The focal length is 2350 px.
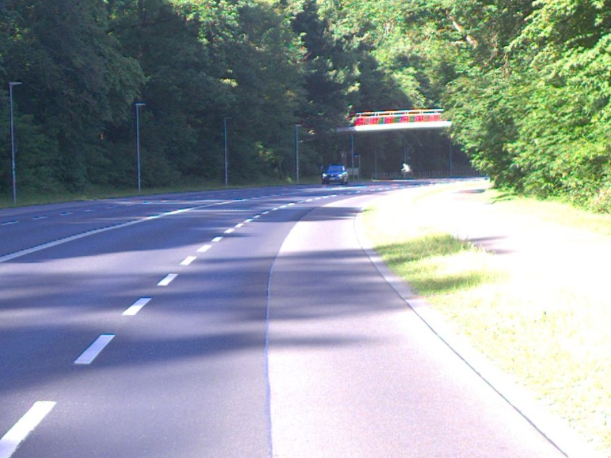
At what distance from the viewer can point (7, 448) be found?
13080 mm

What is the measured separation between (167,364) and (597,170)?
50769 mm

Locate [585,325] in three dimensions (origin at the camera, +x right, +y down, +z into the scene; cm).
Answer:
(267, 91, 2250)

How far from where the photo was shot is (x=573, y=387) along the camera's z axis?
16921mm

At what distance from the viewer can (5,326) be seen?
22937 mm

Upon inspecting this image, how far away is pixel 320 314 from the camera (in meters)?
25.8

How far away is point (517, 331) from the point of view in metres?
22.5

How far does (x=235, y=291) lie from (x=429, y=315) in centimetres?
489

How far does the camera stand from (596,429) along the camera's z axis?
568 inches

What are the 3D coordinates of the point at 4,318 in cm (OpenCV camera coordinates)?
(-309, 91, 2404)

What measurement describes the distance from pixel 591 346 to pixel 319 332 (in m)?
3.69

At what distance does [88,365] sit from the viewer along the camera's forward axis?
1872 cm

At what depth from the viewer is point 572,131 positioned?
73.8m

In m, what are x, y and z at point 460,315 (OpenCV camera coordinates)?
(1.68, 0.93, 25.53)

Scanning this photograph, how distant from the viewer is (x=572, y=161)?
2887 inches

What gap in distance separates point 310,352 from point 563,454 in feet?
23.5

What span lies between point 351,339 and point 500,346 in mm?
1569
